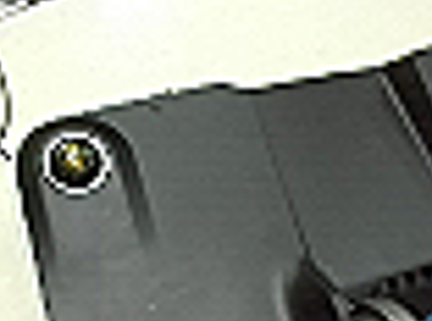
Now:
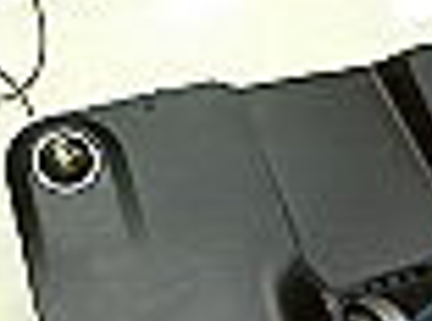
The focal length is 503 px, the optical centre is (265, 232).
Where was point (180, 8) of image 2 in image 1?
[135, 22]
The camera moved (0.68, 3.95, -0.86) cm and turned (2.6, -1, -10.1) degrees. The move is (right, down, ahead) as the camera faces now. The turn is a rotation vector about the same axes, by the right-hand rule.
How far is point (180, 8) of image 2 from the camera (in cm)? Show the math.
Same point in image 1: (135, 22)
Lens distortion: small
Corrected for the turn = (135, 22) rotated by (-2.6, 1, 10.1) degrees = (183, 31)
Parallax in y = 31 - 8 = 23 px
Pixels from centre = 31 - 232 = -201 px
Depth = (focal length × move down - pixels from centre × move ahead) / parallax = (503 × 3.95 - (-201) × (-0.86)) / 23 = (1986.85 - 172.86) / 23 = 1813.99 / 23 = 78.9 cm
